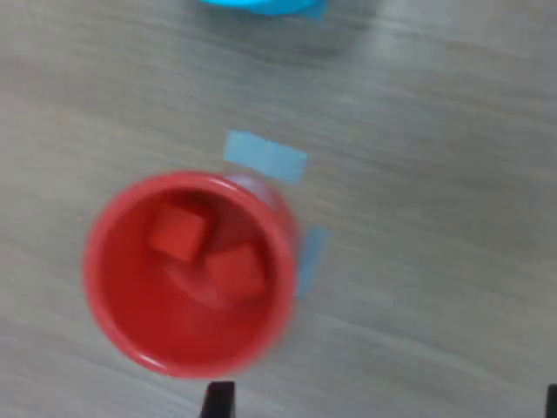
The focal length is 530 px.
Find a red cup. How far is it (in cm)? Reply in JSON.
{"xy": [196, 308], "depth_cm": 29.8}
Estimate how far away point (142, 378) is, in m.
0.328
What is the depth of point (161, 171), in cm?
29.9
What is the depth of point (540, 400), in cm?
28.6
